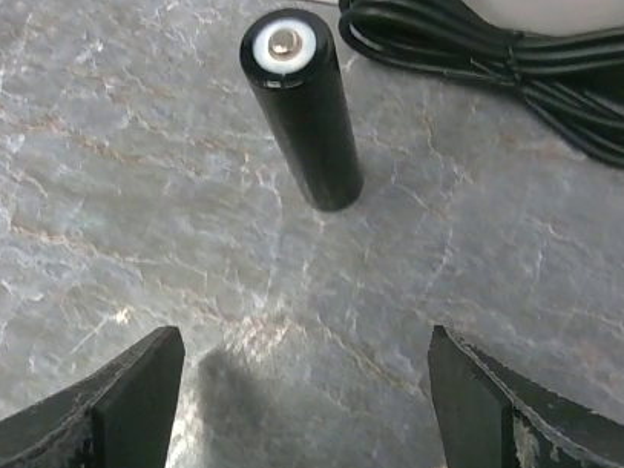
I need to move sideways to line up with the small black cylinder at (289, 57), and the move is 0.3 centimetres to the left.
The along-axis distance from the fingertips to the small black cylinder at (289, 57) works out to 2.0 centimetres.
